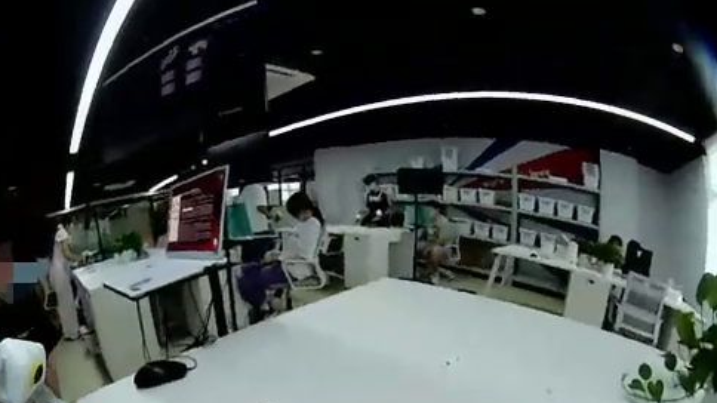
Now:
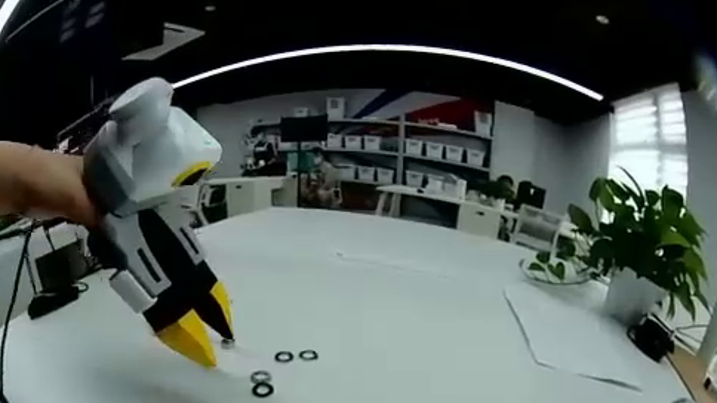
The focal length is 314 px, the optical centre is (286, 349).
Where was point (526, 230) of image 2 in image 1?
[633, 300]
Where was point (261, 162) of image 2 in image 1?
[378, 212]
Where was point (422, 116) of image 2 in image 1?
[534, 168]
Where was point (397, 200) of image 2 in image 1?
[511, 262]
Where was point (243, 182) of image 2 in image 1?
[361, 234]
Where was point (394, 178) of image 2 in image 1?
[509, 236]
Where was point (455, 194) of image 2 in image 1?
[567, 258]
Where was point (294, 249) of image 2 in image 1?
[404, 348]
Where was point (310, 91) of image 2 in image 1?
[424, 138]
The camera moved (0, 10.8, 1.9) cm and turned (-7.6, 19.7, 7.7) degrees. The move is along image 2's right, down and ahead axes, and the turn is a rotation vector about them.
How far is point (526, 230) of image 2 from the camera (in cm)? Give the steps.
Match in image 1: (633, 300)
Lens distortion: too large to triangulate
Depth by eye ≈ 207.6 cm
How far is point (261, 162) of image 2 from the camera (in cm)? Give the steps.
Match in image 1: (378, 212)
Lens distortion: too large to triangulate
Depth by eye ≈ 415.2 cm
